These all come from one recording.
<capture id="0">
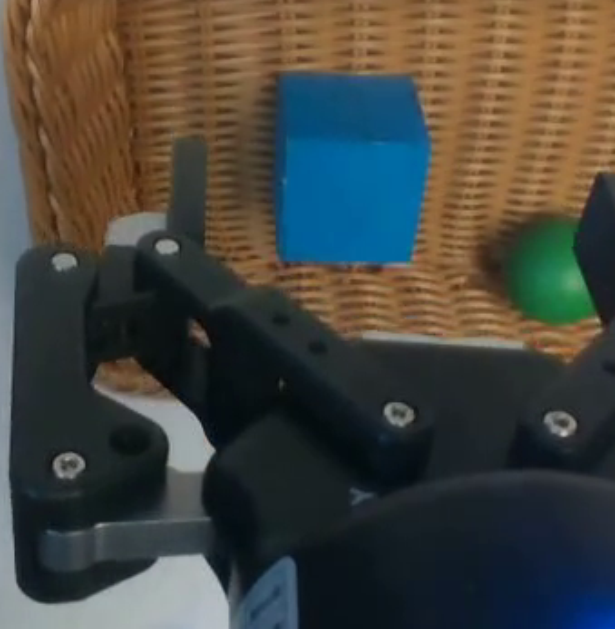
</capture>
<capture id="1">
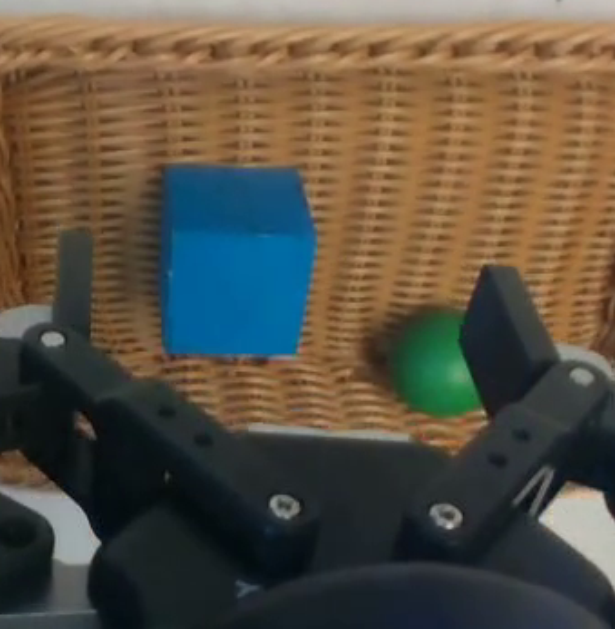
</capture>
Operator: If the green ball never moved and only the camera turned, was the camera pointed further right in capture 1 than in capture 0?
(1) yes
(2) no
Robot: (1) yes
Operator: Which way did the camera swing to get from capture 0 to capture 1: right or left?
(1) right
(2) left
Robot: (1) right
